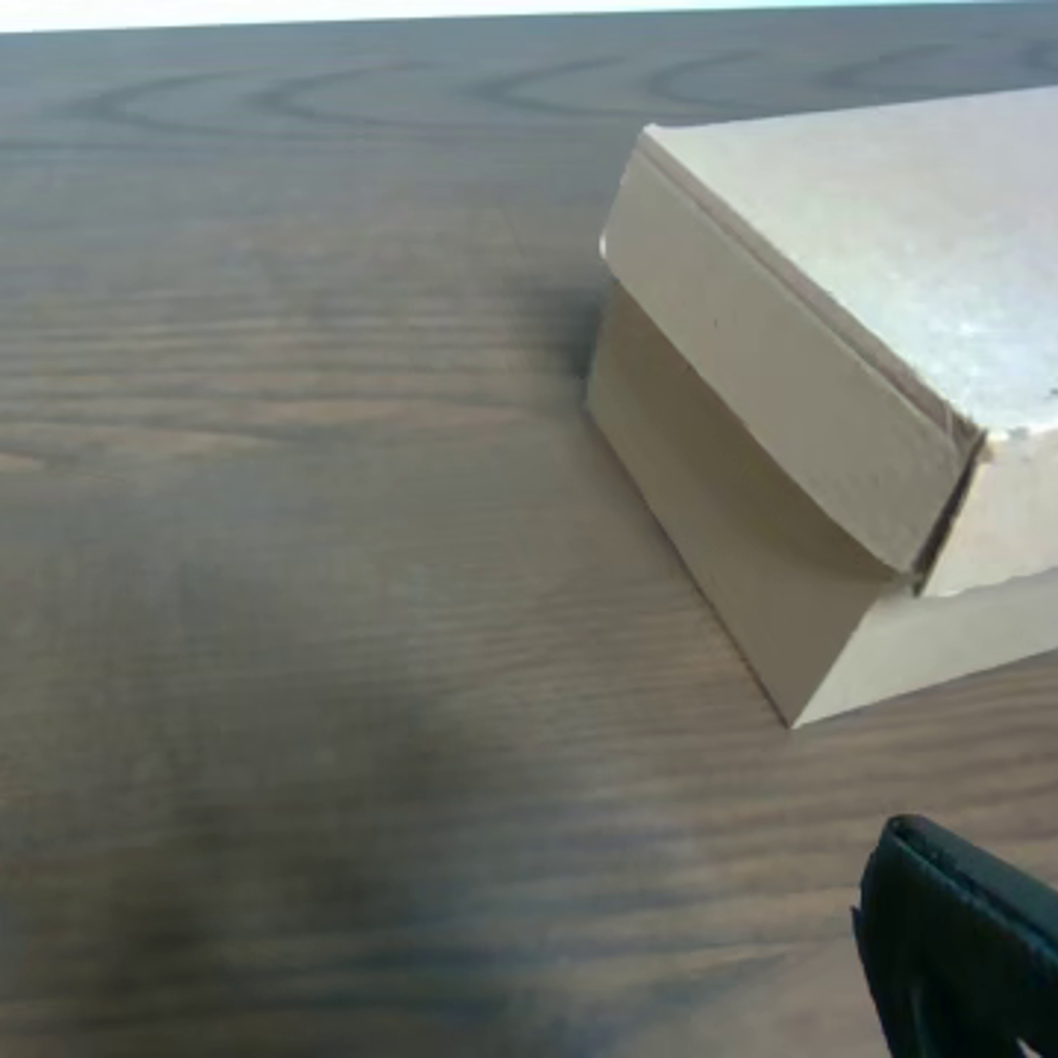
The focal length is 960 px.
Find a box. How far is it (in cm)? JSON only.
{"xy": [968, 398], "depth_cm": 17.4}
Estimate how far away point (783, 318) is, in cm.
21.0
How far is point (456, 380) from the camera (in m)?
0.34
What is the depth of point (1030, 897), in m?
0.07
